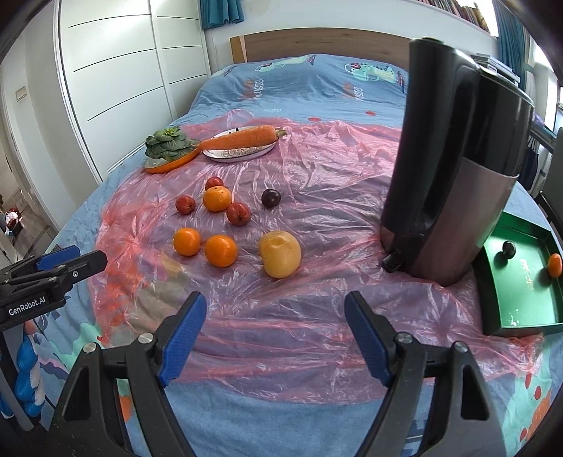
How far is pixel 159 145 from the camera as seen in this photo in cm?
46.5

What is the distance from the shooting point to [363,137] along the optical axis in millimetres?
453

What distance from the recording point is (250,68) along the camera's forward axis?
104.6cm

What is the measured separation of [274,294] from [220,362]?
90mm

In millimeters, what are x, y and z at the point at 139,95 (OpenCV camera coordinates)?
(-793, -825, 877)

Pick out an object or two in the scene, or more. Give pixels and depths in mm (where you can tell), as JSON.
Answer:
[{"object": "yellow apple", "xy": [280, 254], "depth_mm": 223}, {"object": "green tray", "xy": [520, 298]}, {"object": "dark plum", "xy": [509, 248]}, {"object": "small orange", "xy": [555, 264]}]

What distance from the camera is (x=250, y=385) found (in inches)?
6.09

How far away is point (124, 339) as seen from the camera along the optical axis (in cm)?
19.0

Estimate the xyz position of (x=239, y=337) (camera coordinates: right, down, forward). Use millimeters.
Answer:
(-33, 97, 189)

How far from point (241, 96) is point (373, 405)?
4.158ft

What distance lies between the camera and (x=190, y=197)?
1.201ft

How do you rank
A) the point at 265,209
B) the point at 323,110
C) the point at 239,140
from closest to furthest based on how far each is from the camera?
the point at 265,209 → the point at 239,140 → the point at 323,110

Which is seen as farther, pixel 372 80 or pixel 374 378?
pixel 372 80

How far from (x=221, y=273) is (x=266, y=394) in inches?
5.82

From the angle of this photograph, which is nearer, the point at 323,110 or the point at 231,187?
the point at 231,187

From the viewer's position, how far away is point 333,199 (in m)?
0.306

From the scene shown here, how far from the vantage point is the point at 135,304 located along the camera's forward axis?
22.4cm

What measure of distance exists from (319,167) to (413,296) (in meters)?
0.259
